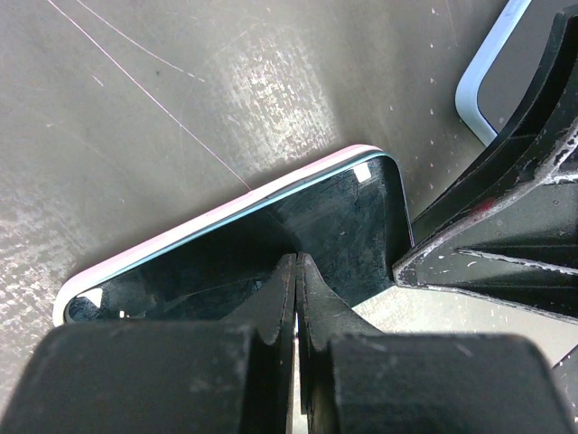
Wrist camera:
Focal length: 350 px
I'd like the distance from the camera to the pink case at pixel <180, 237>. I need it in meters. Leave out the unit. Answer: 0.14
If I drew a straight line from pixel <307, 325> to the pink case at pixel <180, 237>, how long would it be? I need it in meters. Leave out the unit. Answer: 0.08
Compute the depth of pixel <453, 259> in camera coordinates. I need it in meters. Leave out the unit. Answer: 0.15
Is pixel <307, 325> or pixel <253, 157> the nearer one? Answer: pixel <307, 325>
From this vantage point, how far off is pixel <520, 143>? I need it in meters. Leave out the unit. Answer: 0.14
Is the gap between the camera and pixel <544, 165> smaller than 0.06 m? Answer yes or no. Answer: no
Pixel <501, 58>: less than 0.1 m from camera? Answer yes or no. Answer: no
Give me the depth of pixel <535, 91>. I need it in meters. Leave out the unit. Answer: 0.14
